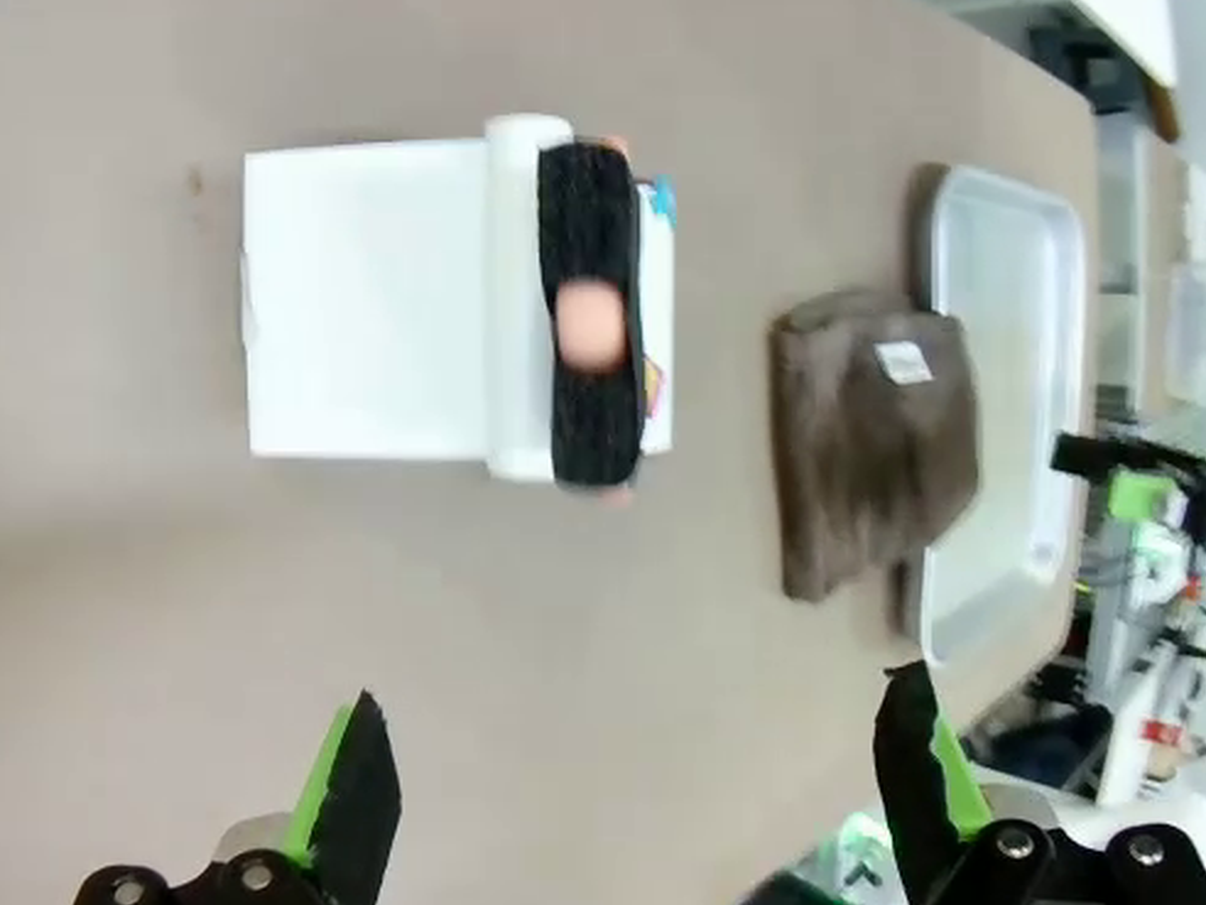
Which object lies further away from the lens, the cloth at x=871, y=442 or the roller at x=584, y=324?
The cloth

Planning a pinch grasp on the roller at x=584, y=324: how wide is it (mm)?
Roughly 20 mm

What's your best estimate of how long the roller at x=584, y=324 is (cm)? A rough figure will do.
Roughly 8 cm

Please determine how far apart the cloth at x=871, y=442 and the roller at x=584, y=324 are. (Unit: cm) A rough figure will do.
Roughly 34 cm

